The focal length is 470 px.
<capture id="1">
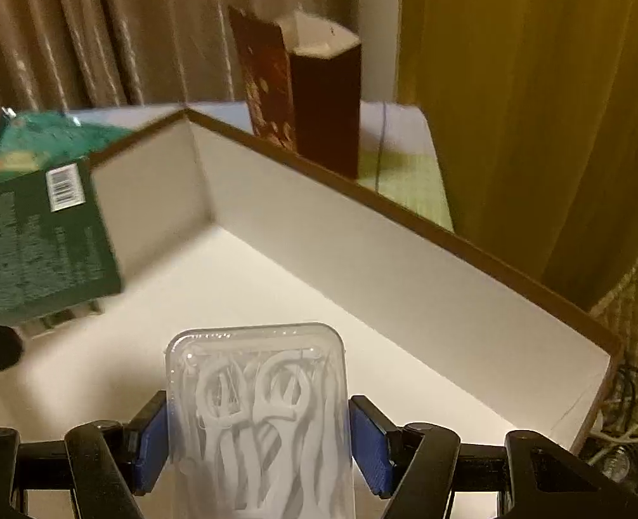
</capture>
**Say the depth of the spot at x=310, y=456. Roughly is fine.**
5 in.

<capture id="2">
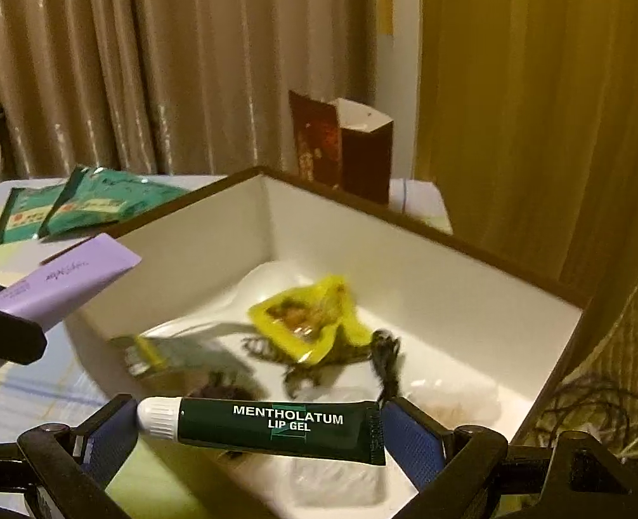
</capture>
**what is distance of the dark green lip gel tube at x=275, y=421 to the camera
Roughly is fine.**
5 in.

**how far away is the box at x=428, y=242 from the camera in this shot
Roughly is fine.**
14 in.

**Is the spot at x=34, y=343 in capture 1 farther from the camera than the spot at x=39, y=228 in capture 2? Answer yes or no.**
No.

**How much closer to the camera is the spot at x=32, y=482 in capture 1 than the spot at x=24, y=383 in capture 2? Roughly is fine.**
12 in.

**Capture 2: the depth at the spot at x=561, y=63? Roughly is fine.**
21 in.

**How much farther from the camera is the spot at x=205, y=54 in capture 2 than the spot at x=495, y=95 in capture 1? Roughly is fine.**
29 in.

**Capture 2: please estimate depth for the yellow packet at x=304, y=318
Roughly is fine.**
15 in.

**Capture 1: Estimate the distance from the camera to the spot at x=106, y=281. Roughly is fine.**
6 in.

